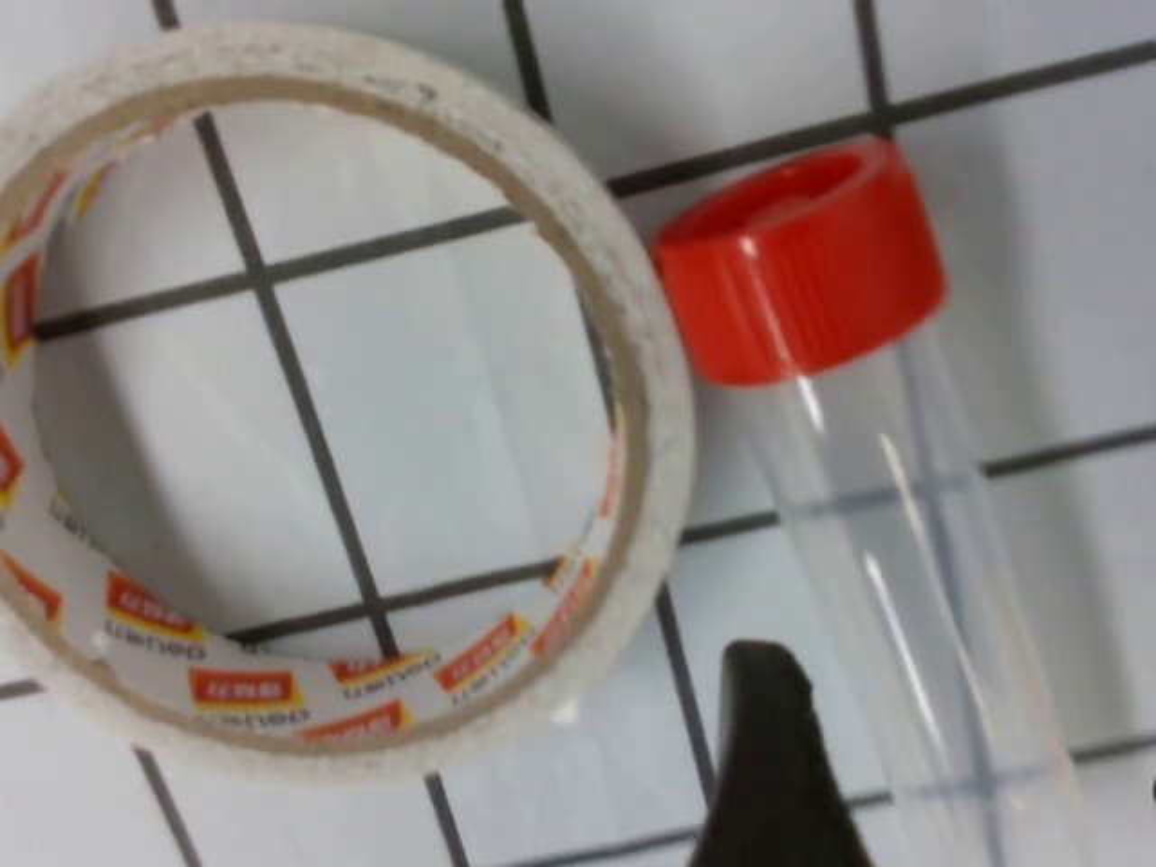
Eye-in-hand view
Prompt: How broad is the red cap?
Response: I'd say 2.8 centimeters.

